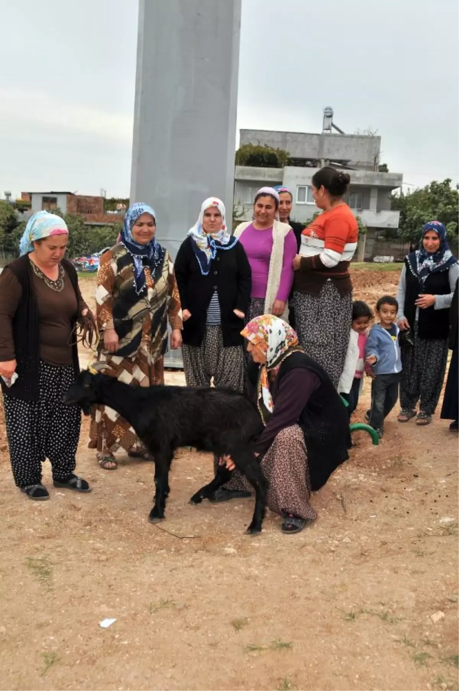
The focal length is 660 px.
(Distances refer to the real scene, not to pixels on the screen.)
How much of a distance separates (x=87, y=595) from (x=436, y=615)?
1632 millimetres

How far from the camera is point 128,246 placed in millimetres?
4723

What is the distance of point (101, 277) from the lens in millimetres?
4734

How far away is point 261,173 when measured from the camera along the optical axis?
39719 millimetres

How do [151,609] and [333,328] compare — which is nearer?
[151,609]

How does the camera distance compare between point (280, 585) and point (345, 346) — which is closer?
point (280, 585)

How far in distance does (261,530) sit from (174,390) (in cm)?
104

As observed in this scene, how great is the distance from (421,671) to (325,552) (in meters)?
1.19

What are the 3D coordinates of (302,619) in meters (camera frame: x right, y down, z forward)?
(0.33, 1.23, 2.95)

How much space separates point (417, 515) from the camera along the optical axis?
14.0 ft

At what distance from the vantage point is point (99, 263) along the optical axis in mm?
4629

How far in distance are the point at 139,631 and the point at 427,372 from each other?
411cm

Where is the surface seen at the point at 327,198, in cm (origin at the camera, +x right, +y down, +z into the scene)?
(71, -106, 475)

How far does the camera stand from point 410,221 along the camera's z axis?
127 feet

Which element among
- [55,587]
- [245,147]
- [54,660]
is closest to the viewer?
[54,660]

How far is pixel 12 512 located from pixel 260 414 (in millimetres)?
1689

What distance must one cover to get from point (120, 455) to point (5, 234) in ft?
133

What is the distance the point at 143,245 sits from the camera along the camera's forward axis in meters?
4.74

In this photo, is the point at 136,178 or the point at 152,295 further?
the point at 136,178

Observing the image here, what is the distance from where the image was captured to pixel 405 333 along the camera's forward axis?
6160 millimetres

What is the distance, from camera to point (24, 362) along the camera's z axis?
4152mm

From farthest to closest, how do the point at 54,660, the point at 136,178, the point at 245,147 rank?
the point at 245,147
the point at 136,178
the point at 54,660

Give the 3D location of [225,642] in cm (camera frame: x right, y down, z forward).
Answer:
(-2, 125, 277)
